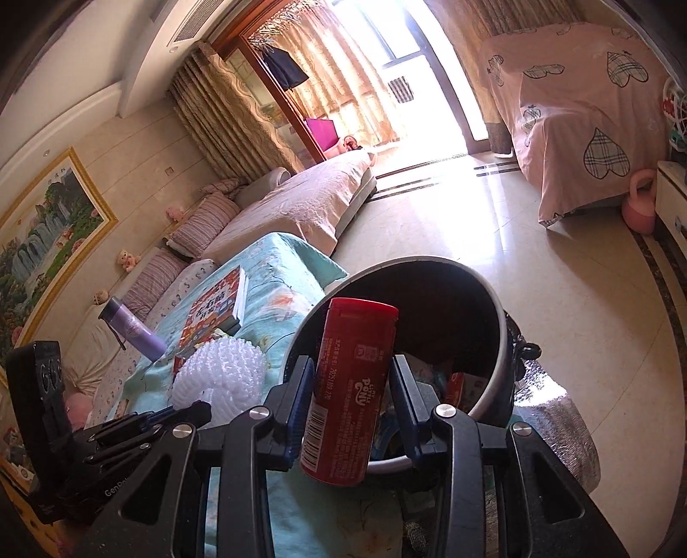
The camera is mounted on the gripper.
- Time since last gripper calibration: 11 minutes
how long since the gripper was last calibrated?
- It was last calibrated 11 minutes ago.
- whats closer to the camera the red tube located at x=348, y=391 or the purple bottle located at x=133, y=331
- the red tube
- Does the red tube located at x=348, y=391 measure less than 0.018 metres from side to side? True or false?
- false
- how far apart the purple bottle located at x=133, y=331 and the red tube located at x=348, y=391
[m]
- 0.622 metres
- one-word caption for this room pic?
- Home
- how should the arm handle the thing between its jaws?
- Grip gently so it doesn't crush
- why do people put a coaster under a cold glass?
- It keeps condensation from leaving marks on the table.
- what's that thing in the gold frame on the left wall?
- It's a landscape painting.
